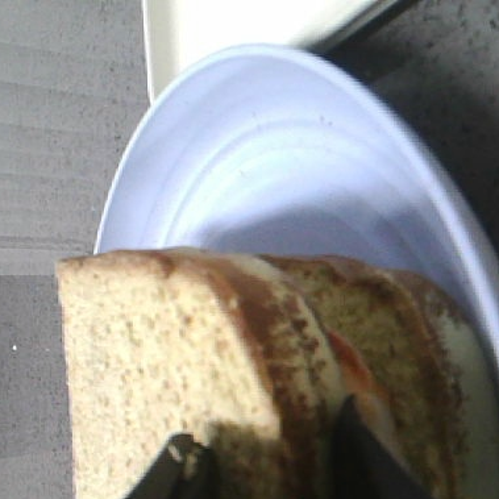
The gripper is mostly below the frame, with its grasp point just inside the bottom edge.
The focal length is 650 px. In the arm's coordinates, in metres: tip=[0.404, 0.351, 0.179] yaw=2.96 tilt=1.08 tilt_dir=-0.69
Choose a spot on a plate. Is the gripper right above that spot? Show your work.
Plate: pixel (266, 152)
Going straight down, the gripper lands at: (274, 478)
Error right in the picture: about -0.062 m
Error up in the picture: about 0.082 m
Picture right, in the arm's axes = (cos(yaw), sin(yaw)) = (cos(2.96), sin(2.96)) = (-0.984, 0.181)
Picture up, in the arm's axes = (-sin(yaw), cos(yaw)) = (-0.181, -0.984)
Move = error right * picture right + error up * picture up = -0.062 * (-0.984, 0.181) + 0.082 * (-0.181, -0.984) = (0.046, -0.092) m
Target = tip + move = (0.404, 0.351) + (0.046, -0.092) = (0.450, 0.259) m
Distance to move = sqrt(0.046^2 + (-0.092)^2) = 0.103 m
Lined up (within 0.02 m)? 0.103 >= 0.02, so no
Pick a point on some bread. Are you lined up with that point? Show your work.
Bread: pixel (204, 345)
Going straight down, the gripper lands at: (274, 478)
Error right in the picture: about 0.001 m
Error up in the picture: about 0.024 m
Picture right, in the arm's axes = (cos(yaw), sin(yaw)) = (cos(2.96), sin(2.96)) = (-0.984, 0.181)
Picture up, in the arm's axes = (-sin(yaw), cos(yaw)) = (-0.181, -0.984)
Move = error right * picture right + error up * picture up = 0.001 * (-0.984, 0.181) + 0.024 * (-0.181, -0.984) = (-0.005, -0.023) m
Target = tip + move = (0.404, 0.351) + (-0.005, -0.023) = (0.399, 0.328) m
Distance to move = sqrt((-0.005)^2 + (-0.023)^2) = 0.024 m
Lined up (within 0.02 m)? 0.024 >= 0.02, so no
